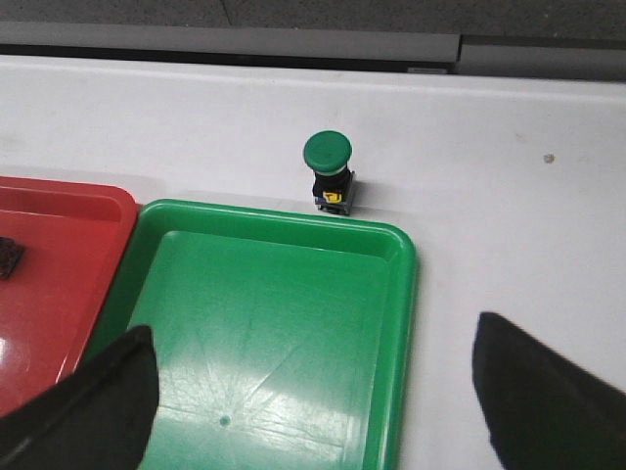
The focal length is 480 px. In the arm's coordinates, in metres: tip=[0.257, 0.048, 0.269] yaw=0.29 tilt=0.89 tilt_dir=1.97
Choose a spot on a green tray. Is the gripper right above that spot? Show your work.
Green tray: at (277, 312)
Spot straight below the gripper: (370, 450)
Gap right in the image ≈ -0.070 m
Gap up in the image ≈ 0.104 m
Image right, in the arm's axes = (cos(yaw), sin(yaw)) = (cos(0.29), sin(0.29)) = (0.958, 0.286)
Image up, in the arm's axes = (-sin(yaw), cos(yaw)) = (-0.286, 0.958)
Move = gap right · image right + gap up · image up = -0.070 · (0.958, 0.286) + 0.104 · (-0.286, 0.958) = (-0.097, 0.080) m
Target = tip + move = (0.257, 0.048) + (-0.097, 0.080) = (0.160, 0.128) m
Length of the move = √((-0.097)² + 0.080²) = 0.126 m
Lined up (within 0.02 m)? 0.126 ≥ 0.02, so no
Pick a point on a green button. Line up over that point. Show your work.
Green button: at (327, 149)
Spot straight below the gripper: (370, 450)
Gap right in the image ≈ -0.016 m
Gap up in the image ≈ 0.205 m
Image right, in the arm's axes = (cos(yaw), sin(yaw)) = (cos(0.29), sin(0.29)) = (0.958, 0.286)
Image up, in the arm's axes = (-sin(yaw), cos(yaw)) = (-0.286, 0.958)
Move = gap right · image right + gap up · image up = -0.016 · (0.958, 0.286) + 0.205 · (-0.286, 0.958) = (-0.074, 0.192) m
Target = tip + move = (0.257, 0.048) + (-0.074, 0.192) = (0.183, 0.240) m
Length of the move = √((-0.074)² + 0.192²) = 0.206 m
Already lined up (within 0.02 m)? 0.206 ≥ 0.02, so no
